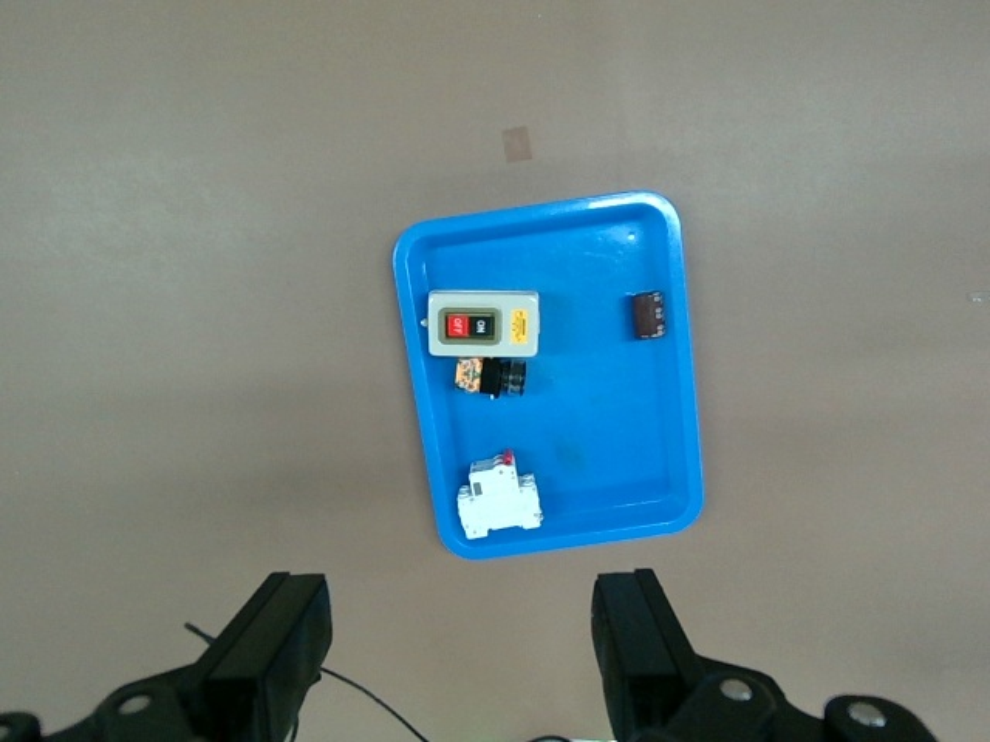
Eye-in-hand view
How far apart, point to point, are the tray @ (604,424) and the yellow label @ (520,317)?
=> About 14.7 centimeters.
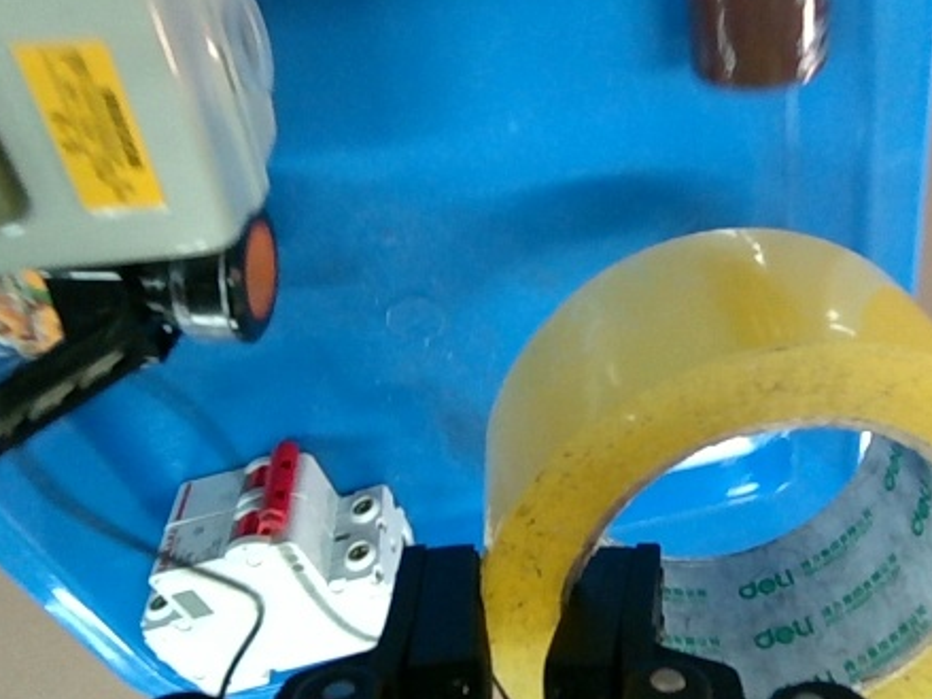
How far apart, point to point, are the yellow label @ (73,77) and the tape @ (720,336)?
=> About 10.6 centimeters.
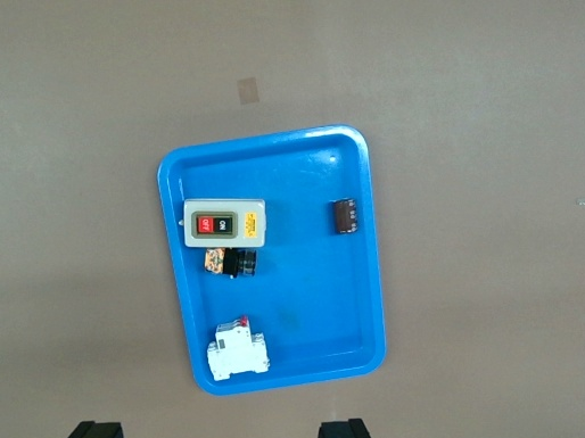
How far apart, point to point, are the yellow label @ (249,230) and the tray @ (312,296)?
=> About 13.7 centimeters.
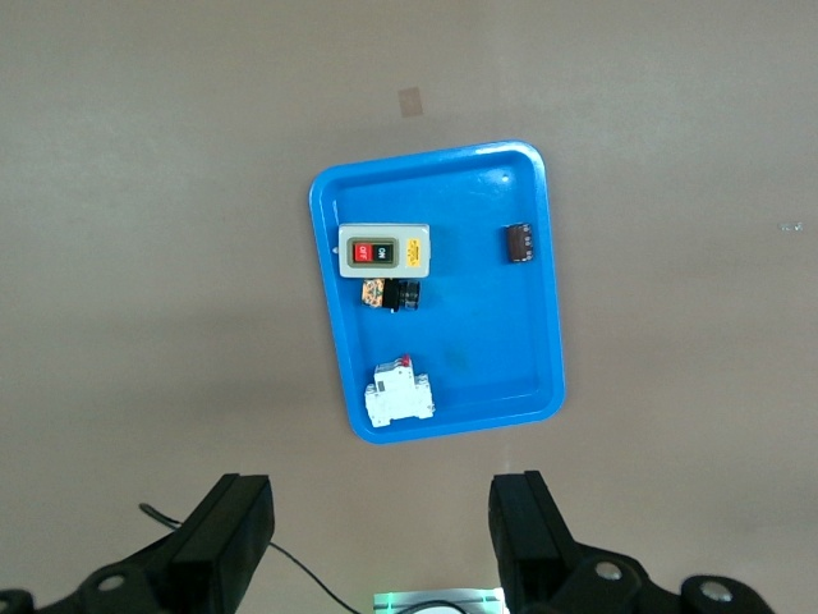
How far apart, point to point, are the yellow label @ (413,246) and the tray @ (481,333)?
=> About 14.5 centimeters.
